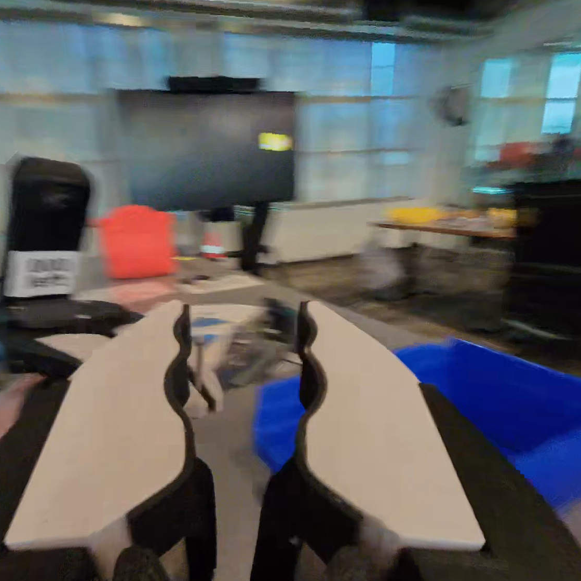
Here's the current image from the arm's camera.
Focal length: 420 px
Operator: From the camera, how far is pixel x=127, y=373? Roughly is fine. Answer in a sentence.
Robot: Pixel x=127, y=373 appears at a camera distance of 4in.
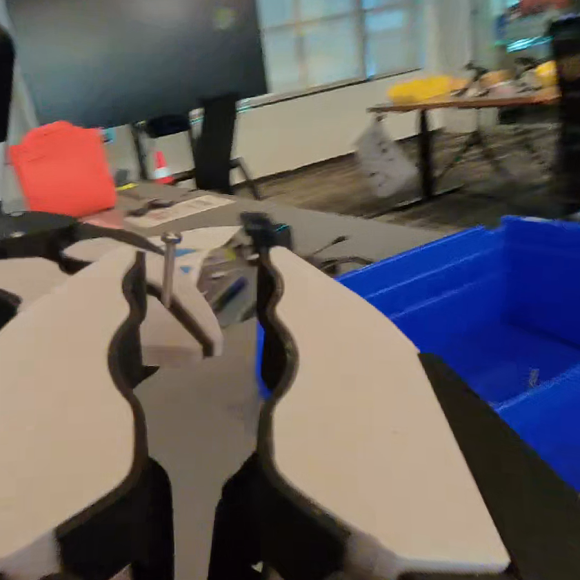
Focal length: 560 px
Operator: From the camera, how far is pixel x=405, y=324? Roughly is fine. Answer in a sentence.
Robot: Pixel x=405, y=324 appears at a camera distance of 21in.
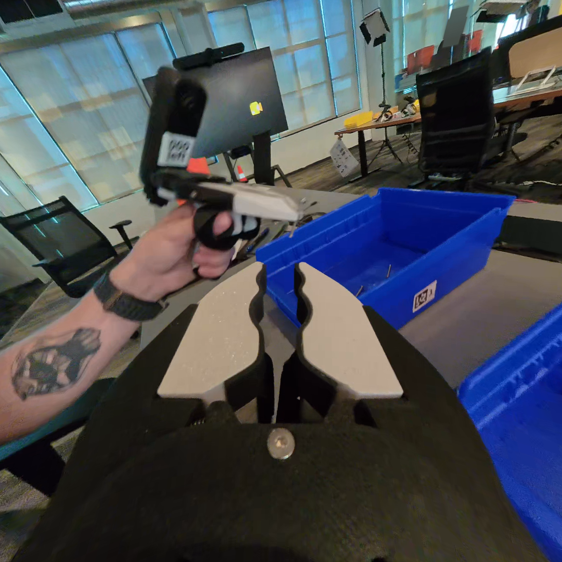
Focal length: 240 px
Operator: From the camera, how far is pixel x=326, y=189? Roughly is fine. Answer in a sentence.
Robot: Pixel x=326, y=189 appears at a camera distance of 140in.
